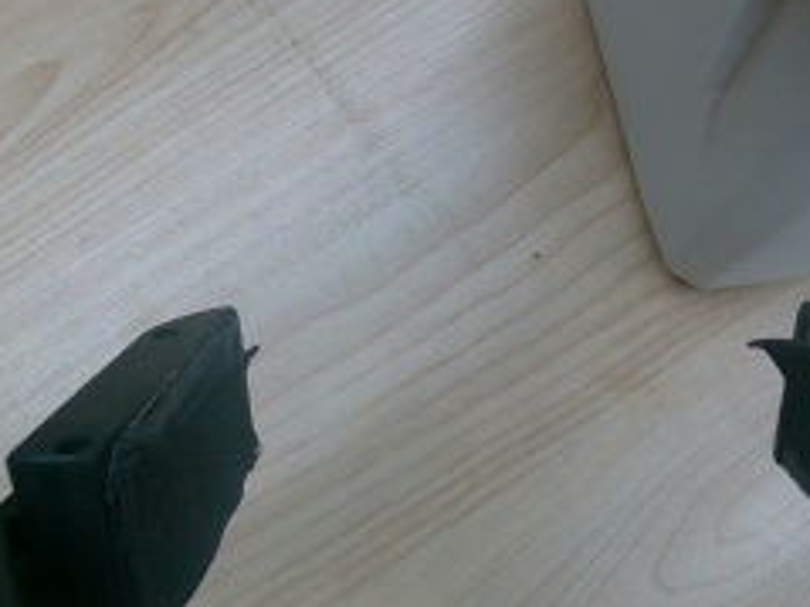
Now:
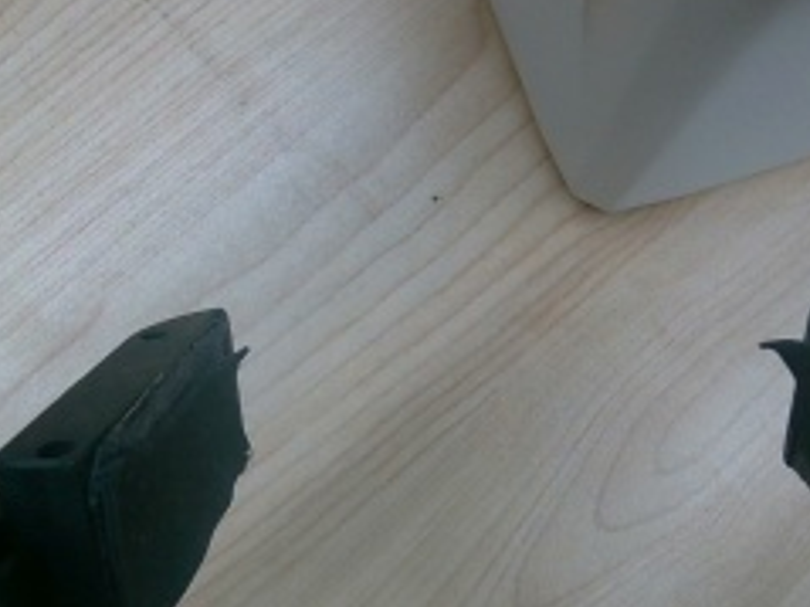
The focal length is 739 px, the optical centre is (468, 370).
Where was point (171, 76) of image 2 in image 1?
[308, 115]
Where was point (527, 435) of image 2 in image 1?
[597, 489]
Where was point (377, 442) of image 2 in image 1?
[456, 477]
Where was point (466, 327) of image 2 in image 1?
[551, 379]
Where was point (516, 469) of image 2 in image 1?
[584, 520]
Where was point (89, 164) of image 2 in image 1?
[225, 186]
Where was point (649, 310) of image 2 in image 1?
[726, 384]
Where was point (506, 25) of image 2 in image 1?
[623, 104]
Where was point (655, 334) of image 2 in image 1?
[730, 408]
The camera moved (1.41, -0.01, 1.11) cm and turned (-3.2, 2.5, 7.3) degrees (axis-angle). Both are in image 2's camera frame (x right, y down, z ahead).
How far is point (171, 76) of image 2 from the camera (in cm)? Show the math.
Same point in image 1: (308, 115)
Lens distortion: small
With the camera's turn undone = (308, 115) rotated by (3.2, -2.5, -7.3) degrees = (235, 90)
Parallax in x = 235 - 171 = 64 px
Pixels from centre = 235 - 468 = -233 px
Depth = (focal length * move right - pixels from centre * move ahead) / parallax = (739 * 1.41 - (-233) * 1.11) / 64 = (1041.99 - (-258.63)) / 64 = 1300.62 / 64 = 20.3 cm
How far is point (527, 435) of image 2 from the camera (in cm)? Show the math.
Same point in image 1: (597, 489)
Lens distortion: small
With the camera's turn undone = (597, 489) rotated by (3.2, -2.5, -7.3) degrees = (575, 431)
Parallax in x = 575 - 527 = 48 px
Pixels from centre = 575 - 468 = 107 px
Depth = (focal length * move right - pixels from centre * move ahead) / parallax = (739 * 1.41 - 107 * 1.11) / 48 = (1041.99 - 118.77) / 48 = 923.22 / 48 = 19.2 cm
